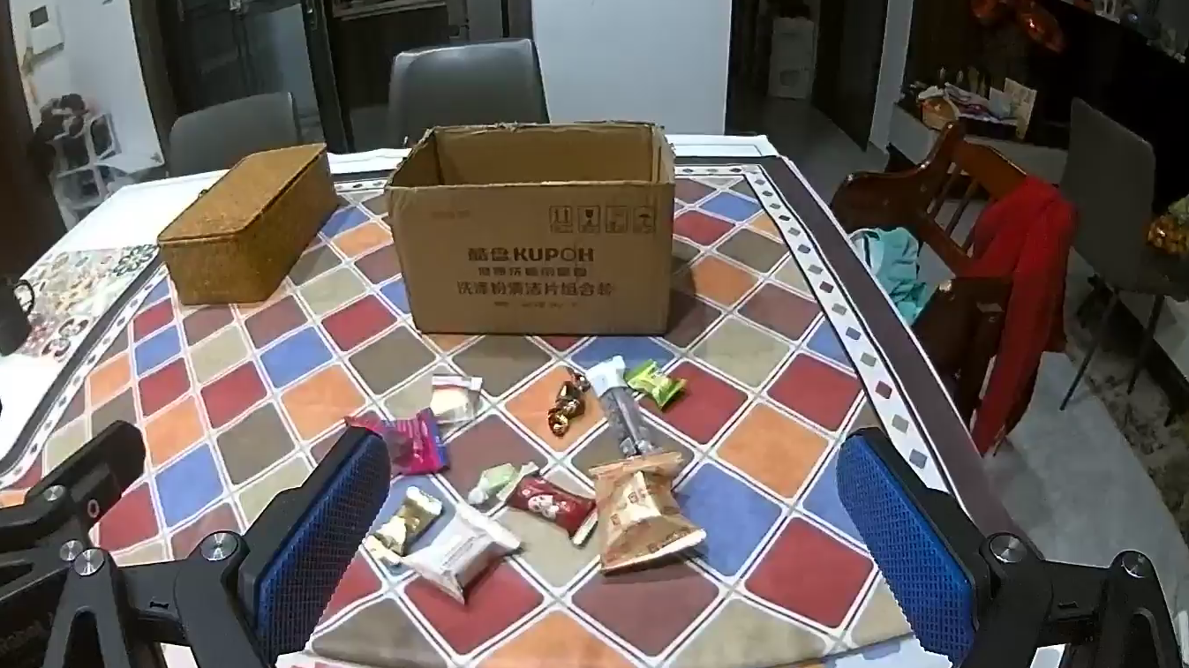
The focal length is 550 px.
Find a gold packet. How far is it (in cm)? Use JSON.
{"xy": [408, 527], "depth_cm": 31.6}
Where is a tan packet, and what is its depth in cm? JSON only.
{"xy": [642, 509], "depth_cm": 30.6}
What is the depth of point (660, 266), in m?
0.44
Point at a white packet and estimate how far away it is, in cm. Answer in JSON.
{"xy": [465, 553], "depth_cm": 28.6}
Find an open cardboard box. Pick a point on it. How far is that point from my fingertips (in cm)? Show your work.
Where the fingertips would meet: pixel (618, 418), depth ~ 12.9 cm
Open cardboard box: pixel (536, 236), depth ~ 42.4 cm
Forward = object depth - fingertip depth = 42.4 - 12.9 = 29.5 cm
Right of the fingertips ~ -6.2 cm
Down from the fingertips ~ -6.2 cm
Total distance = sqrt(forward**2 + right**2 + down**2) = sqrt(29.5**2 + (-6.2)**2 + (-6.2)**2) = 30.8 cm
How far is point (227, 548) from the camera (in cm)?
6.1
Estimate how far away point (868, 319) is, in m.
0.50
